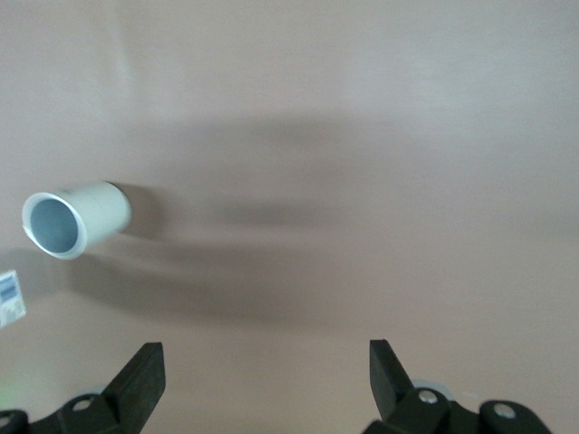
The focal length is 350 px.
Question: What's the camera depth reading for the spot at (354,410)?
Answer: From the lens, the spot at (354,410) is about 0.55 m away.

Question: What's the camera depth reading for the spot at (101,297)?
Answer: From the lens, the spot at (101,297) is about 0.59 m away.

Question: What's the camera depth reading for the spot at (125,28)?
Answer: From the lens, the spot at (125,28) is about 0.44 m away.

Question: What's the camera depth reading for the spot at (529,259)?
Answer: From the lens, the spot at (529,259) is about 0.42 m away.

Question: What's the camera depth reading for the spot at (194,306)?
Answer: From the lens, the spot at (194,306) is about 0.55 m away.

